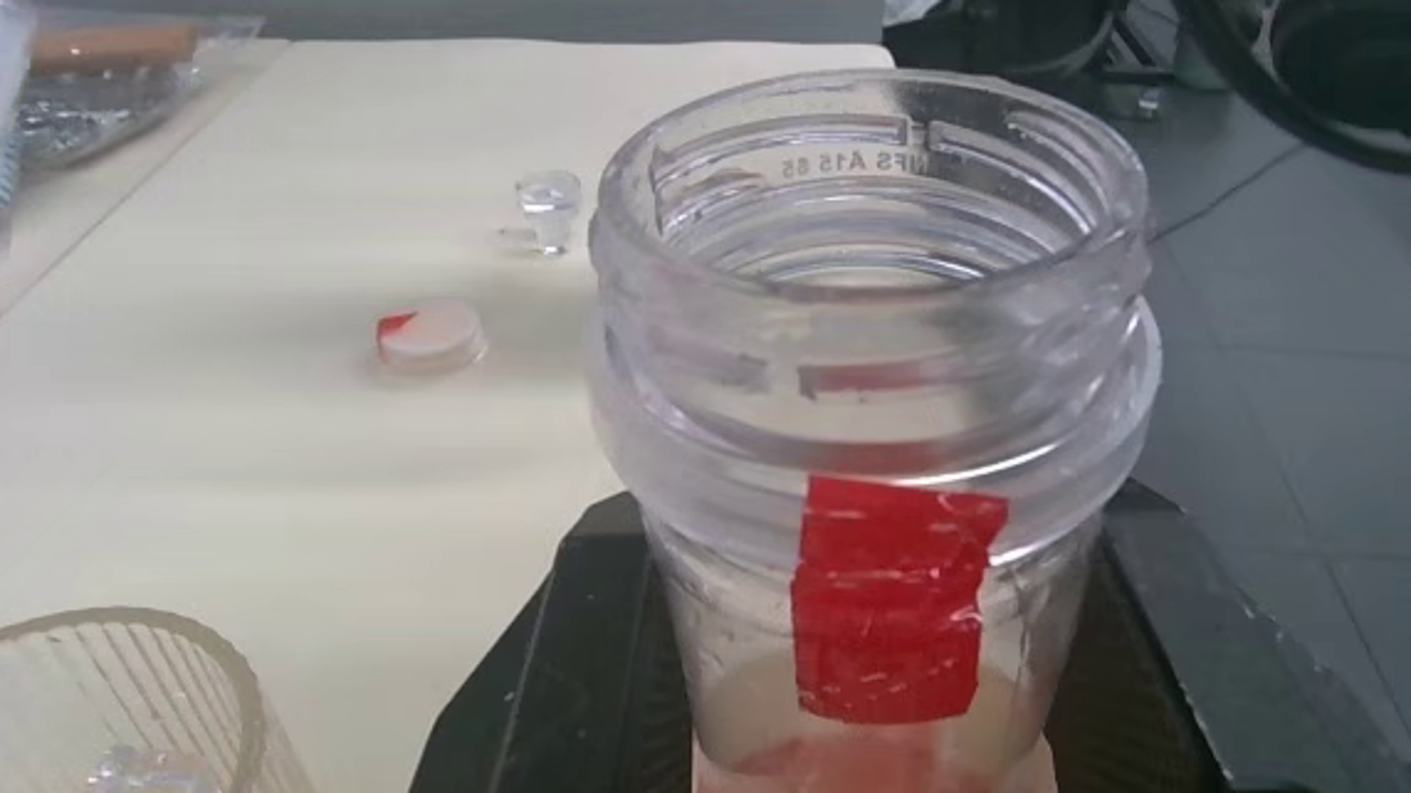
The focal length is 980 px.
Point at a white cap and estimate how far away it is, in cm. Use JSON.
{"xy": [441, 337], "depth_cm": 35.8}
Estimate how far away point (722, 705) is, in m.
0.071
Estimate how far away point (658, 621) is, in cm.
6.9
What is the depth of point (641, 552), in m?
0.072
